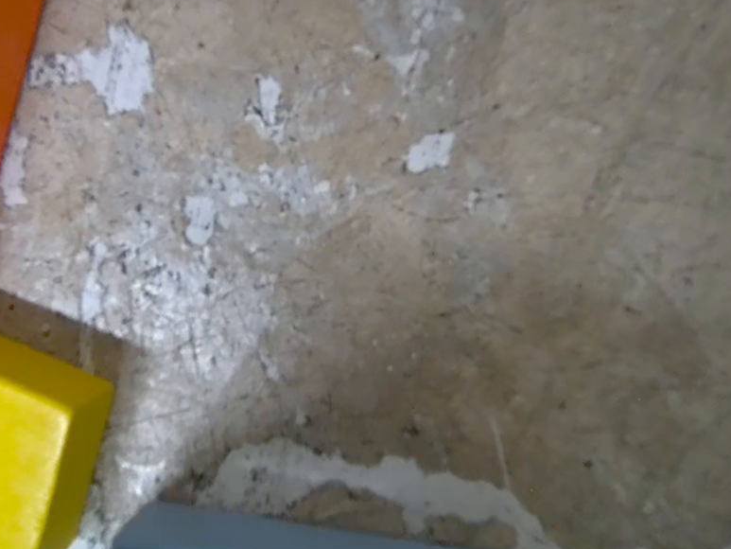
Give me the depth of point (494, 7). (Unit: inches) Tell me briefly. The estimated depth of point (494, 7) from the camera is 3.9 inches.
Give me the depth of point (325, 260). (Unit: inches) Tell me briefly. The estimated depth of point (325, 260) from the camera is 4.1 inches.
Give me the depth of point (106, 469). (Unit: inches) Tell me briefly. The estimated depth of point (106, 469) from the camera is 4.4 inches.
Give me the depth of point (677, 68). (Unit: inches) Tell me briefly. The estimated depth of point (677, 68) from the camera is 3.8 inches.
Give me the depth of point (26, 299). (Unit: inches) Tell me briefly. The estimated depth of point (26, 299) from the camera is 4.3 inches.
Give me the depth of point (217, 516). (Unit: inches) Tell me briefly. The estimated depth of point (217, 516) from the camera is 4.2 inches.
